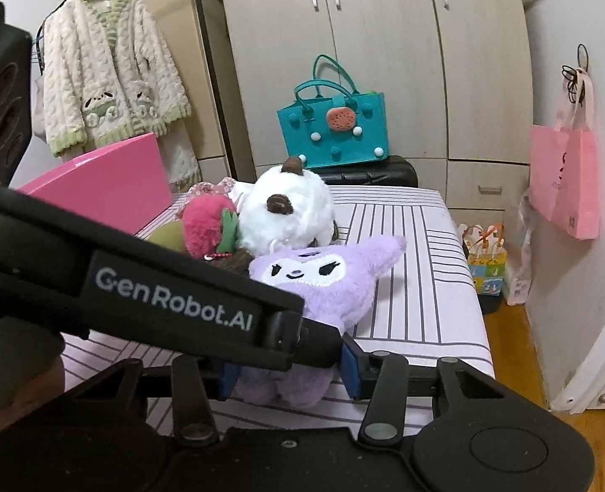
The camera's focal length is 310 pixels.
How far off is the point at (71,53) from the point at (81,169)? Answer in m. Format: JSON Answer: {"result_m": 0.842}
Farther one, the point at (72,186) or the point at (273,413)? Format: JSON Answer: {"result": "point at (72,186)"}
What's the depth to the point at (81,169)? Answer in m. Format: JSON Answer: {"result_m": 0.261}
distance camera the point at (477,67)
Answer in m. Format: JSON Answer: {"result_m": 0.802}
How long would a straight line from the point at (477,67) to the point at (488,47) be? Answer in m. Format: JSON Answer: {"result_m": 0.094}
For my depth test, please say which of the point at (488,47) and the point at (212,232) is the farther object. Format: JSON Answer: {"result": "point at (488,47)"}
